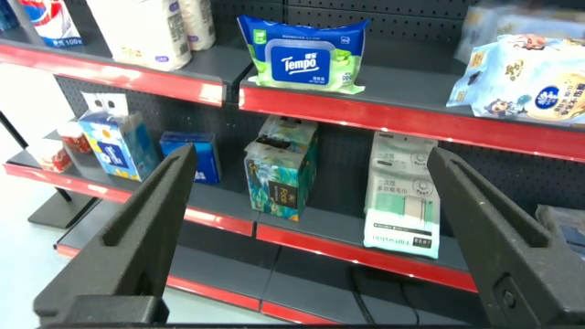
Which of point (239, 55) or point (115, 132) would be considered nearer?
point (239, 55)

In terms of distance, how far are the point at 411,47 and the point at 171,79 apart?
0.50 m

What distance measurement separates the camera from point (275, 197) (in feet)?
2.44

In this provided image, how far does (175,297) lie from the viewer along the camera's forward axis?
1052mm

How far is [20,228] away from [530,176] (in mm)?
1811

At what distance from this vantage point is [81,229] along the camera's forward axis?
111.3cm

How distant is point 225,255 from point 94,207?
58.0 cm

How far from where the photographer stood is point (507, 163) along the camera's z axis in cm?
81.8

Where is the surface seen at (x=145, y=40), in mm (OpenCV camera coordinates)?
(-254, -222, 519)

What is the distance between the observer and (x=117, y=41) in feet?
1.76

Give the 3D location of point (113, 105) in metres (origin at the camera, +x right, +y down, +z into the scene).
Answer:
(-0.460, -0.164, 0.772)

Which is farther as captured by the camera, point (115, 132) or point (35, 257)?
point (35, 257)

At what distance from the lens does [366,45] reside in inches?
26.03

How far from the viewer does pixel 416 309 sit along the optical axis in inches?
38.42

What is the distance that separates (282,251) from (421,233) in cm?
53.2

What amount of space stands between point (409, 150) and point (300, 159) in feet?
1.09

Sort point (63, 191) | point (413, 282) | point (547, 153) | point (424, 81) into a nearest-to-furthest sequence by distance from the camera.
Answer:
point (547, 153) → point (424, 81) → point (413, 282) → point (63, 191)

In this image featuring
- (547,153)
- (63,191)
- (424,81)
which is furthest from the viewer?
(63,191)

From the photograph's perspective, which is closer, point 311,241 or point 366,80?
point 366,80

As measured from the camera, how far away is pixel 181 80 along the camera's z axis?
21.18 inches

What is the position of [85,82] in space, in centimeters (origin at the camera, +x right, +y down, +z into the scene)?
(-67.8, -28.3, 98.1)

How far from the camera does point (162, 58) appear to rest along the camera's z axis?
535mm

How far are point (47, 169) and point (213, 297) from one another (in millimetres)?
624
